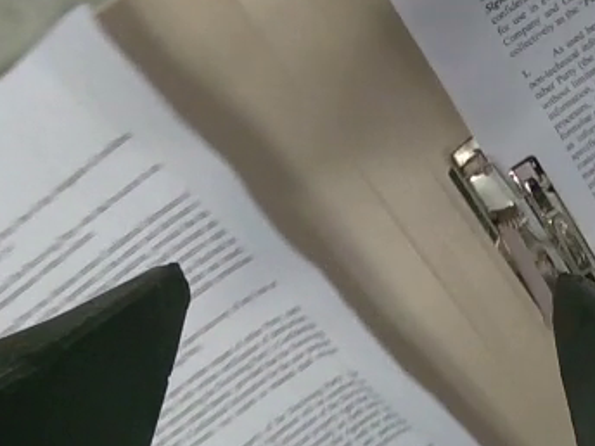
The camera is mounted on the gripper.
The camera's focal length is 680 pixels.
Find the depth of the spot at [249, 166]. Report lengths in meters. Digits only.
0.231

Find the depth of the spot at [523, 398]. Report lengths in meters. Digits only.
0.259

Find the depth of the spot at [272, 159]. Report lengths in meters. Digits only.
0.231

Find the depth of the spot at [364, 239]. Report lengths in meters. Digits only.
0.239

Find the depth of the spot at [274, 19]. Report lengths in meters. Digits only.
0.216

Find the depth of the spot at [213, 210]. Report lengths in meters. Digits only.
0.236

